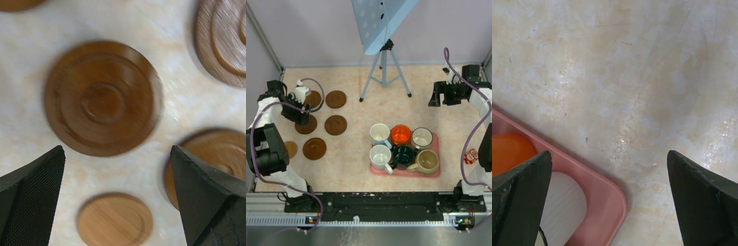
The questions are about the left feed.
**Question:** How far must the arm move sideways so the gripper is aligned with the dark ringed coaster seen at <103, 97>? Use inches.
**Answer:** 0.5 in left

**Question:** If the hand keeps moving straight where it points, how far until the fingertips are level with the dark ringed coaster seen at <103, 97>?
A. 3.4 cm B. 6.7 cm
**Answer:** B.

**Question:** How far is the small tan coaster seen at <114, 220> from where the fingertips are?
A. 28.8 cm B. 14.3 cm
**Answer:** B.

